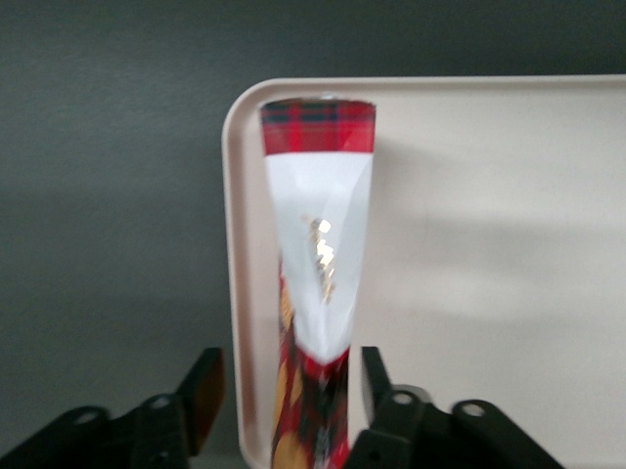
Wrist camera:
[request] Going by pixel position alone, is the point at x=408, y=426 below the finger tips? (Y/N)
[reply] Y.
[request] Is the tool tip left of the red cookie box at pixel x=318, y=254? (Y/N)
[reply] Y.
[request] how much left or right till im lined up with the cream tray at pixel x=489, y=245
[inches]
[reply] That's 4.8 inches right.
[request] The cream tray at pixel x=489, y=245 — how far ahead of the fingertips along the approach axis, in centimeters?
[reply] 8.2 centimeters more.
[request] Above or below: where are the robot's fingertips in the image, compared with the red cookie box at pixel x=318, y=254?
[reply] In the image, the robot's fingertips are below the red cookie box at pixel x=318, y=254.
